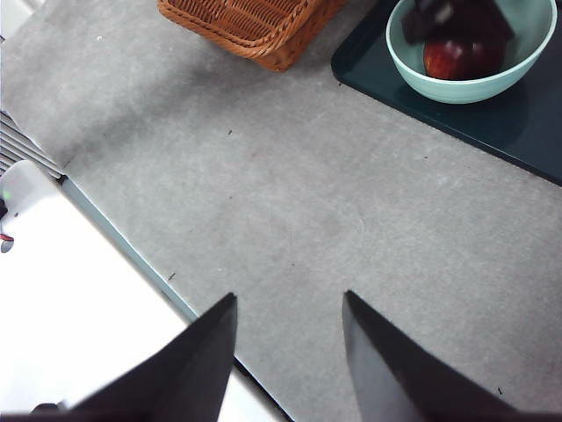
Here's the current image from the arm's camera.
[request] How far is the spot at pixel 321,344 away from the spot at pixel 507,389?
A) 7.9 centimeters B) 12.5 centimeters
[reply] B)
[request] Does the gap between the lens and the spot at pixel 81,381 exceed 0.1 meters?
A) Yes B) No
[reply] A)
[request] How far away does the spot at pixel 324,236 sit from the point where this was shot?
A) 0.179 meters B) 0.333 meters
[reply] B)
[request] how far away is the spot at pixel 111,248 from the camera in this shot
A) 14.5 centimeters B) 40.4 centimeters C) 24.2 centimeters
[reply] B)
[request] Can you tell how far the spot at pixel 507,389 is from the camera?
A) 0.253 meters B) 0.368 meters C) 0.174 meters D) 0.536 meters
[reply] A)
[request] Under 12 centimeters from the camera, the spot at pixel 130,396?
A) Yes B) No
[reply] A)
